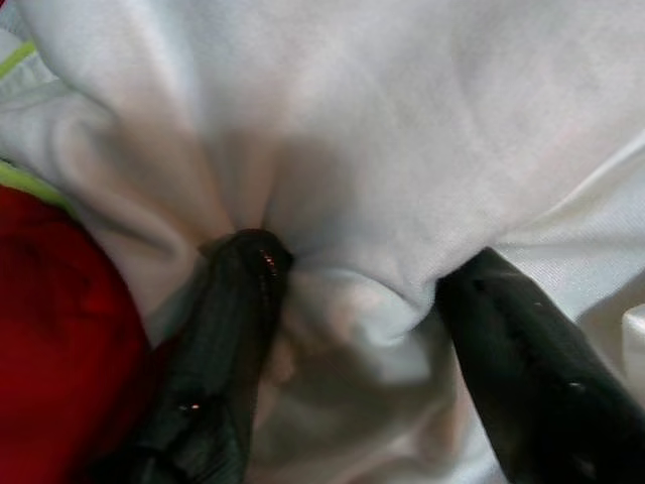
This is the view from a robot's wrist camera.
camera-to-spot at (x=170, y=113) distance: 85 mm
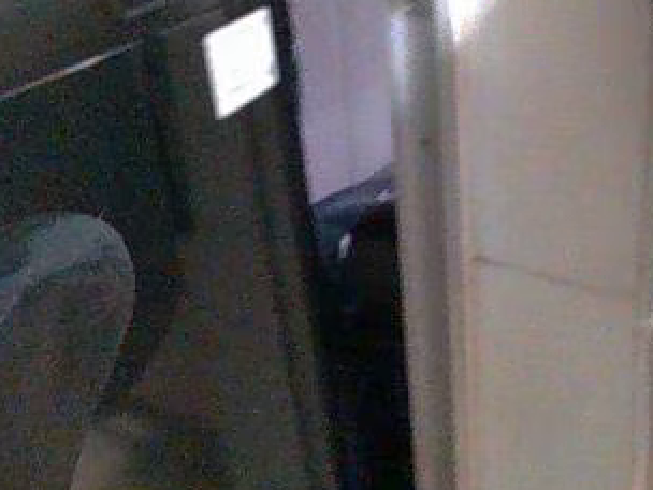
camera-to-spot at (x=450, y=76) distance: 533 mm
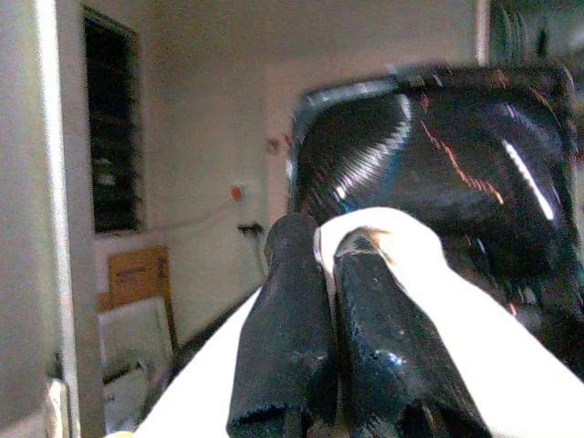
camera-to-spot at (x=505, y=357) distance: 70 mm
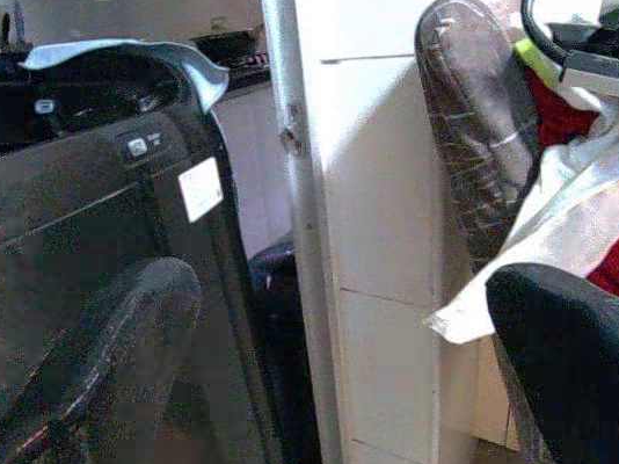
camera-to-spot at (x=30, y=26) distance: 908 mm
